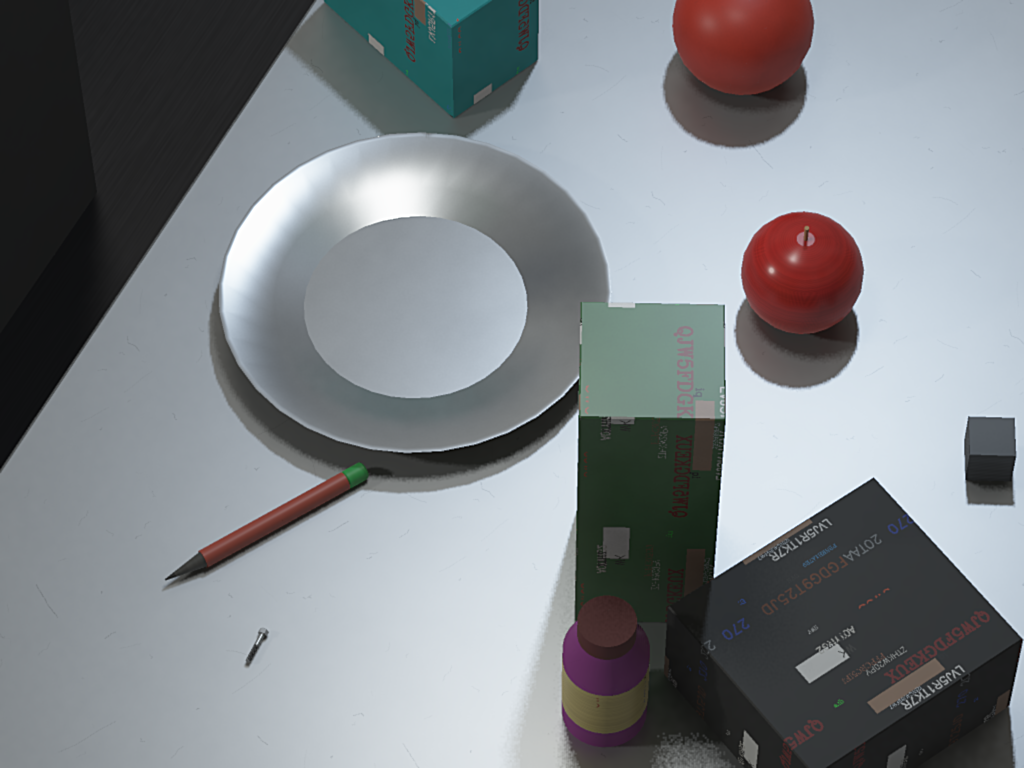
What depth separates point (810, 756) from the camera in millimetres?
1948

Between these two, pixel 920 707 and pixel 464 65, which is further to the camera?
pixel 464 65

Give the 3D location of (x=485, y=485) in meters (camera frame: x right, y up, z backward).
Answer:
(-0.014, -0.055, -2.121)

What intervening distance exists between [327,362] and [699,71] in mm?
278

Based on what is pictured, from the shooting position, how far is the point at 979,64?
2284 mm

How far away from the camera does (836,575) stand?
6.586ft

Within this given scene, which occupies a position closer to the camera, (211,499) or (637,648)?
(637,648)

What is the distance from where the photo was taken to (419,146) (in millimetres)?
2227

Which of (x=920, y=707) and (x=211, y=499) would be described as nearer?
(x=920, y=707)

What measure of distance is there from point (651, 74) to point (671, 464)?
1.316 feet

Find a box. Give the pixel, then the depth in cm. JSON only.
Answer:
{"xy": [649, 451], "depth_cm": 193.6}

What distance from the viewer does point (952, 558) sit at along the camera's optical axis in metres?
2.094

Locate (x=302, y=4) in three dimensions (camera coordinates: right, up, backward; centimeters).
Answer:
(-17.2, 31.1, -320.9)

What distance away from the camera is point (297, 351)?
216.1 cm

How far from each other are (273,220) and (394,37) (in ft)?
0.460

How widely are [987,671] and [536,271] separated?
14.59 inches

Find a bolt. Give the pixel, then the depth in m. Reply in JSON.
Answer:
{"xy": [257, 643], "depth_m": 2.062}

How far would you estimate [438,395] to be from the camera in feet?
7.051

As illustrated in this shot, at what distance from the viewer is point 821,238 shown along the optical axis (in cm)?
213.7
